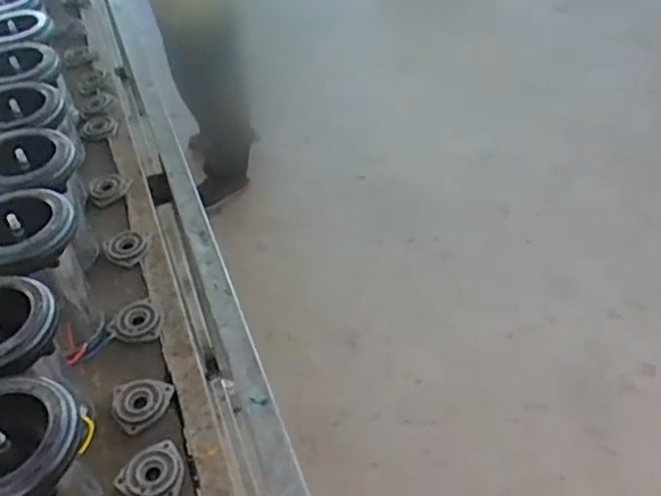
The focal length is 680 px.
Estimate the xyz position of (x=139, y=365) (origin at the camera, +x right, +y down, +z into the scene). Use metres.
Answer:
(-0.231, 0.143, 0.824)

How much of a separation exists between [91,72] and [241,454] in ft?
3.079

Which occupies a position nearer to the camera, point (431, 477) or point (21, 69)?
point (21, 69)

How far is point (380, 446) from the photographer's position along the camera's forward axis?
1.685m

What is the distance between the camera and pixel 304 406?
1.710 meters

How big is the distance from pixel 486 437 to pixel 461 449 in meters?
0.075

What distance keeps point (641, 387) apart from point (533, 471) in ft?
1.456

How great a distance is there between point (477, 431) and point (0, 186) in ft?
4.242

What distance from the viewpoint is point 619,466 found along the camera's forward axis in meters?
1.653

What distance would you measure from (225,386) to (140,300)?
18.1 centimetres

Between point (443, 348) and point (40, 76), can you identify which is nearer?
point (40, 76)

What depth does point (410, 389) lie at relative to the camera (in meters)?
1.778

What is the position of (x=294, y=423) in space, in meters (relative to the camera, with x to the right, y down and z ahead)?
(-0.089, 0.430, 1.666)

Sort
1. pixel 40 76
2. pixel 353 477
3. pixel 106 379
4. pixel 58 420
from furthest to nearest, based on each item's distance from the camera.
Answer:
pixel 353 477 > pixel 40 76 > pixel 106 379 > pixel 58 420

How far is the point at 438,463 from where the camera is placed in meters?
1.657

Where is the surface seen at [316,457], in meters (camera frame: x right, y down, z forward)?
(-0.033, 0.503, 1.631)

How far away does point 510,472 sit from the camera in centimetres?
163.0

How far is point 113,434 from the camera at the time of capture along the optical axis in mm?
761

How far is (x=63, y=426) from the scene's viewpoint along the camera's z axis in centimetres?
54.8

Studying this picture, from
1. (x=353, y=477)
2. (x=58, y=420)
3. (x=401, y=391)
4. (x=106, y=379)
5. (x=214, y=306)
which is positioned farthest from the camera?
(x=401, y=391)

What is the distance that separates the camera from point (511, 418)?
5.763 ft

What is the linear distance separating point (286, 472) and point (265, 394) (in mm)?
105

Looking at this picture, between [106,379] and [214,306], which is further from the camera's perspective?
[214,306]
